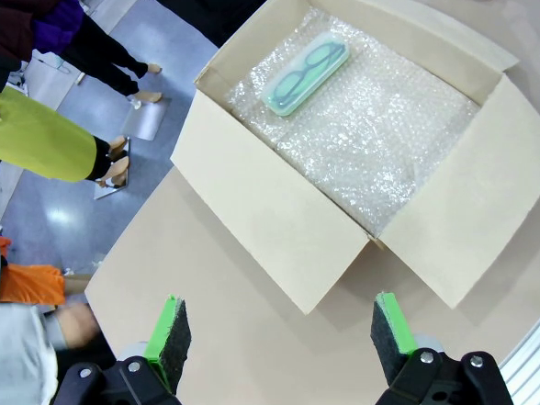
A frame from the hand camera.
<question>Tell me whether the spot at pixel (244, 342) is closer to the camera than the spot at pixel (302, 235). Yes or no?</question>
<answer>No</answer>
<question>Roughly how far is the spot at pixel (244, 342) from the spot at pixel (506, 205) in the actual scene?</question>
<answer>Around 39.7 centimeters</answer>
<question>the depth at the spot at pixel (48, 49)?</question>
<answer>Around 123.4 centimeters</answer>
<question>I'd like the distance from the camera to the spot at pixel (376, 1).</question>
<answer>Around 39.7 centimeters</answer>
<question>depth of the spot at pixel (506, 205)</question>
<answer>Around 29.6 centimeters</answer>
<question>How far away from the viewer does the spot at pixel (241, 376) sit?</question>
<answer>Around 45.4 centimeters</answer>
<question>What's the distance to the spot at pixel (296, 213) from the camera position?</question>
<answer>Around 38.7 centimeters</answer>
